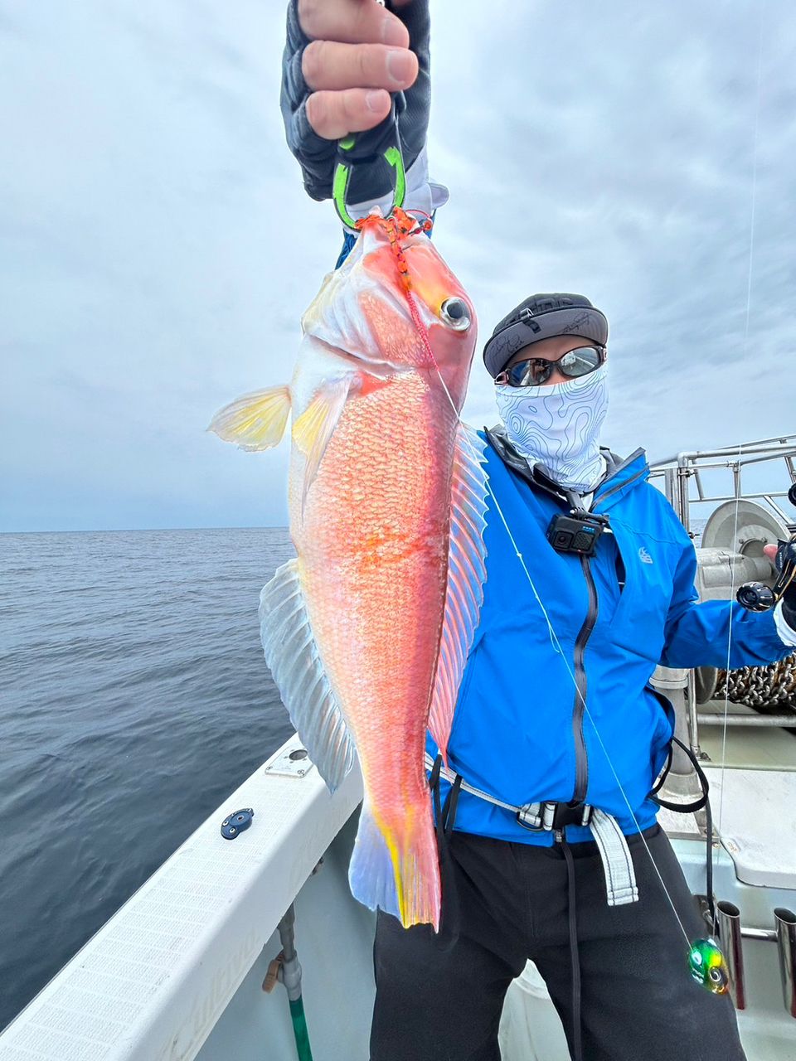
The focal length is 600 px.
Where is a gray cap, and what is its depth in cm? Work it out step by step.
Pixel: (544, 326)
Edges: (484, 347), (599, 310)
Size in the image = sqrt((599 - 484)**2 + (347 - 310)**2) = 121 px
True size ~ 17.2 cm
Distance = focal length * true size / size in the image = 600 * 17.2 / 121 = 85.3 cm
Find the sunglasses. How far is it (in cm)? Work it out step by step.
Pixel: (548, 367)
Edges: (495, 381), (604, 356)
Size in the image = sqrt((604 - 495)**2 + (381 - 356)**2) = 112 px
True size ~ 16.4 cm
Distance = focal length * true size / size in the image = 600 * 16.4 / 112 = 87.9 cm
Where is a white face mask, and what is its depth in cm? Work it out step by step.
Pixel: (560, 427)
Edges: (529, 387), (599, 478)
Size in the image = sqrt((599 - 529)**2 + (478 - 387)**2) = 115 px
True size ~ 16.8 cm
Distance = focal length * true size / size in the image = 600 * 16.8 / 115 = 87.7 cm
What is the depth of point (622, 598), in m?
0.78
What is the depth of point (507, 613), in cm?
75.3
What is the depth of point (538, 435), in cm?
88.2
